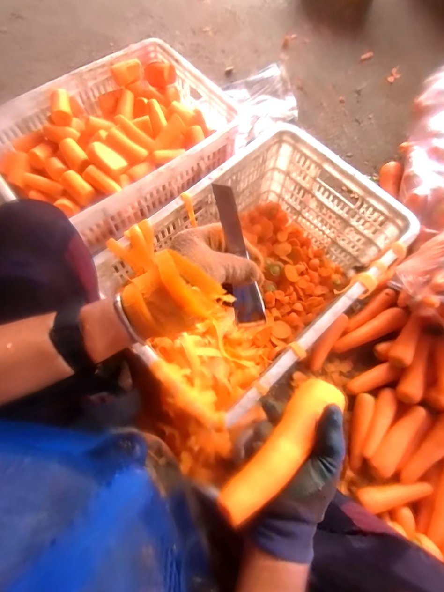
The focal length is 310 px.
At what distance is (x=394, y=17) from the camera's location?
1250mm

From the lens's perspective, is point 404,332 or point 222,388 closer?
point 222,388

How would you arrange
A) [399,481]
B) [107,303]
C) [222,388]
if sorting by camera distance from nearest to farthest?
[107,303]
[222,388]
[399,481]

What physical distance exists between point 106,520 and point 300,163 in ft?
2.299

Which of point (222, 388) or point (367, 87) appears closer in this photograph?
point (222, 388)

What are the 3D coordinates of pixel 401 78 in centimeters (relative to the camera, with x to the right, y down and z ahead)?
(65.5, -79.1, 113.6)

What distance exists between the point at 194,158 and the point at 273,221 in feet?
0.933

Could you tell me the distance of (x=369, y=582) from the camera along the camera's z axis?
33.1cm

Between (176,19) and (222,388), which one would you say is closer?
(222,388)

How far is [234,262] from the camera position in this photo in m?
0.335

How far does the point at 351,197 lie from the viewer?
2.070ft

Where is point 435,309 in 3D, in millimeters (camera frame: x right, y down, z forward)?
(474, 31, 691)

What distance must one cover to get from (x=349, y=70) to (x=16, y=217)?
1232 mm

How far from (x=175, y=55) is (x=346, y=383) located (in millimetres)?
879

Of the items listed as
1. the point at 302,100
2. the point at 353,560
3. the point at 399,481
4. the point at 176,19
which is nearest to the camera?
the point at 353,560

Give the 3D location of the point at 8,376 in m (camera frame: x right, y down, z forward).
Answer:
(-0.201, 0.076, 0.294)

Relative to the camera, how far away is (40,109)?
693mm

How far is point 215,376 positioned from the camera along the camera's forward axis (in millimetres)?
597

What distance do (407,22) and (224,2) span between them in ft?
2.440

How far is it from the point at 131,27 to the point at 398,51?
3.313 feet

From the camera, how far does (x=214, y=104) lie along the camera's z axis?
0.712 meters

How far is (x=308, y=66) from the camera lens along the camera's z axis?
1.131 meters

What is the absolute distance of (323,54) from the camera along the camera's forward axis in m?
1.159
